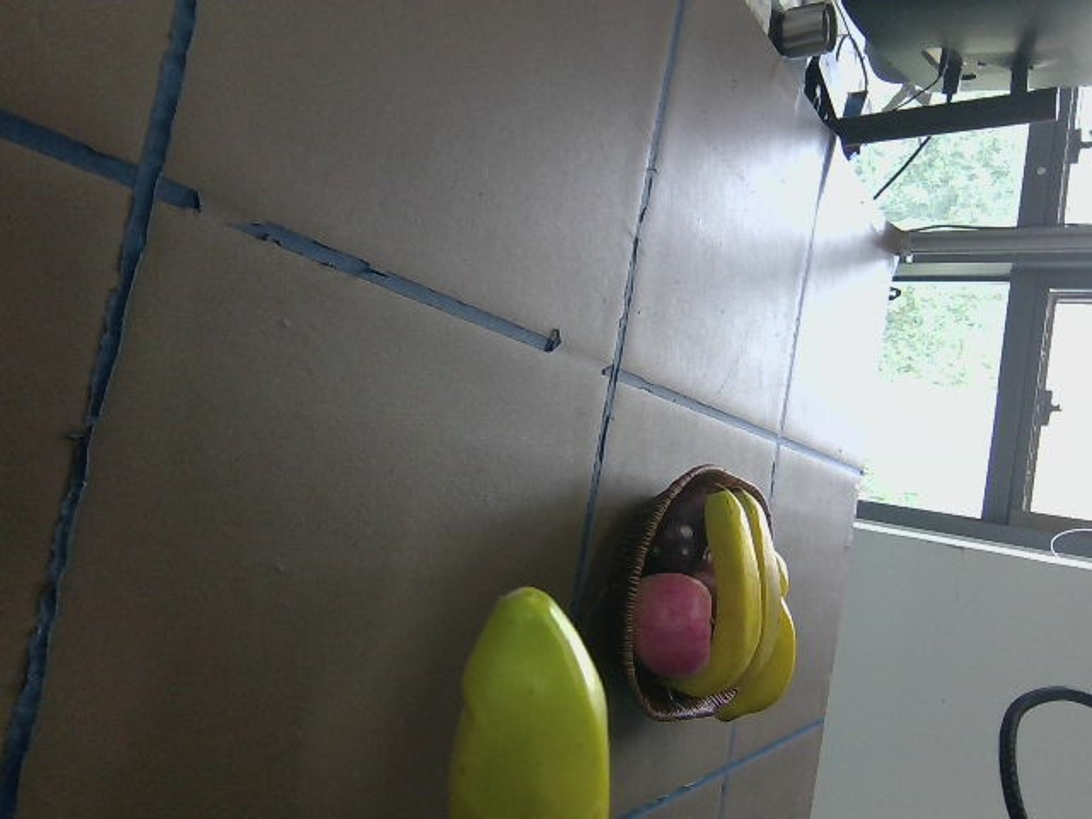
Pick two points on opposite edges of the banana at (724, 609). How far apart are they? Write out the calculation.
True size ≈ 15.5 cm
Opposite edges: (707, 695), (745, 513)
Apparent size = √((745 − 707)² + (695 − 513)²) = 186 px
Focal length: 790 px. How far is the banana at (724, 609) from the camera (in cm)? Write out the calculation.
Distance = focal length × true size / apparent size = 790 × 15.5 / 186 = 65.8 cm
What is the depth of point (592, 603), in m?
0.65
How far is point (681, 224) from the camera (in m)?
0.71
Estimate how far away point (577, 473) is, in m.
0.62
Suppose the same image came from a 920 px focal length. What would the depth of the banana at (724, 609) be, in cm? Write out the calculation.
Distance = focal length × true size / apparent size = 920 × 15.5 / 186 = 76.7 cm
